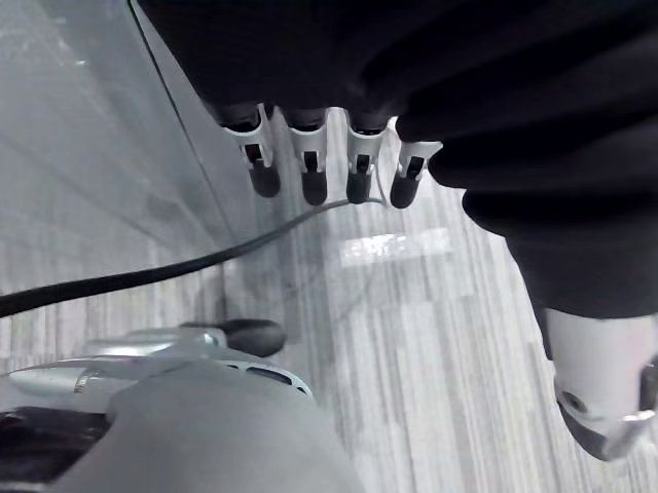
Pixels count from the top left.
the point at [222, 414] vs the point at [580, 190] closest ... the point at [580, 190]
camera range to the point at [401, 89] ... 6.7 cm
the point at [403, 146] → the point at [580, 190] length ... 9.1 cm
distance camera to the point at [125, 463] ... 12.2 cm
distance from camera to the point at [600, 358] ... 9.3 cm
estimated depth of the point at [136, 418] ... 14.8 cm
